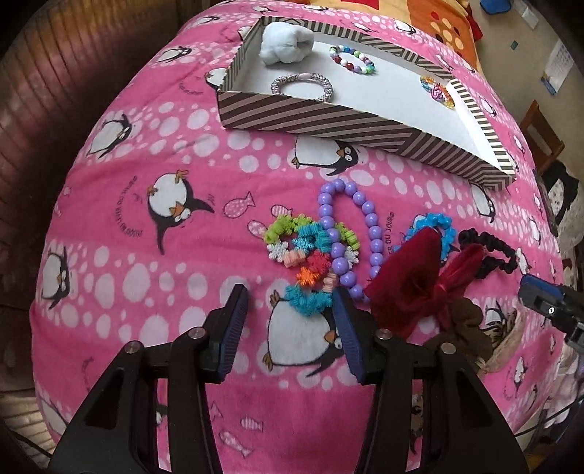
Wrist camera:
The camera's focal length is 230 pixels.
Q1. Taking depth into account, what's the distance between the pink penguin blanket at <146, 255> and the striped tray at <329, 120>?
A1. 0.151 metres

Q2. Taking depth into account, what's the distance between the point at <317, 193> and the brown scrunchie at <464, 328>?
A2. 0.129 metres

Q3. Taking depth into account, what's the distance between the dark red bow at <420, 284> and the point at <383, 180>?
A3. 0.091 metres

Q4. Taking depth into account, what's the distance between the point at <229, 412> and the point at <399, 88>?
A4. 0.363 metres

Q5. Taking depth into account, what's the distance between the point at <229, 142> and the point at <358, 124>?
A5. 0.096 metres

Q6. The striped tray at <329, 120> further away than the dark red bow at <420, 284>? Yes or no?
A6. yes

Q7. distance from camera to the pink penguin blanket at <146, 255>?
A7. 0.118 metres

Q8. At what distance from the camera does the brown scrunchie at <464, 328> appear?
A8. 0.093 metres

